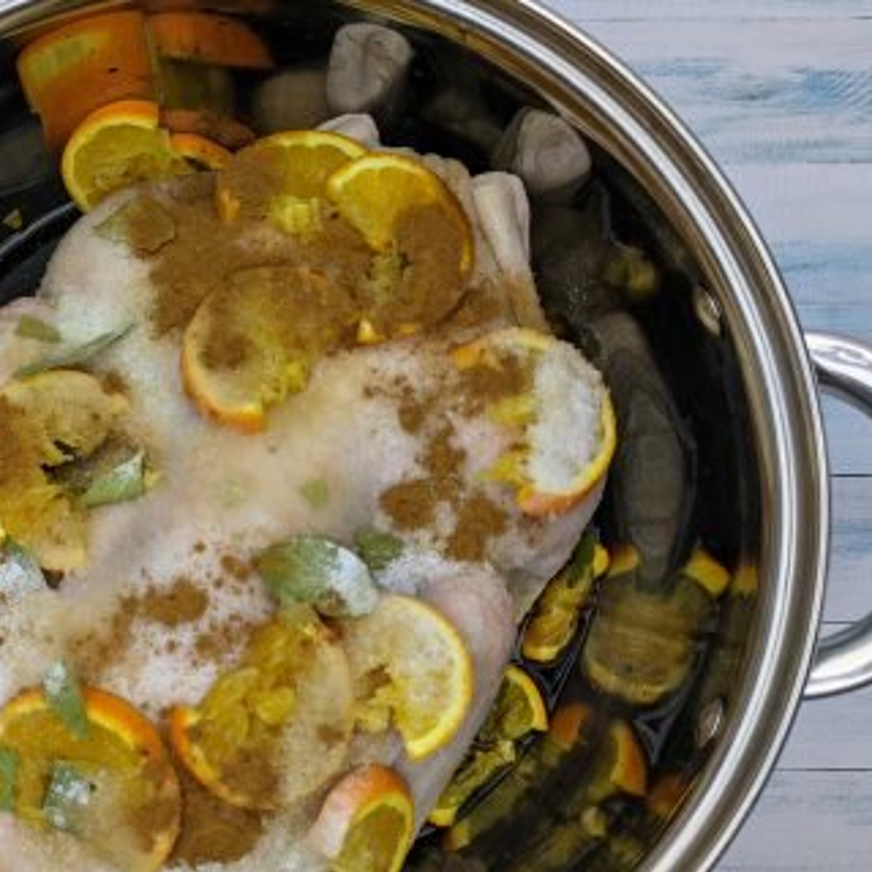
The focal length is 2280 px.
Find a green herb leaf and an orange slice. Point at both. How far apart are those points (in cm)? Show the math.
Green herb leaf: pixel (317, 576), depth ~ 62.9 cm
Orange slice: pixel (83, 775), depth ~ 62.6 cm
Difference across the image ~ 8.5 cm
Depth difference = 62.9 - 62.6 = 0.3 cm
Straight-line distance = sqrt(difference across the image**2 + depth difference**2) = sqrt(8.5**2 + 0.3**2) = 8.5 cm
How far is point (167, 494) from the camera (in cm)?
64.2
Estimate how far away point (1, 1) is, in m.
0.62
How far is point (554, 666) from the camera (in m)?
0.70
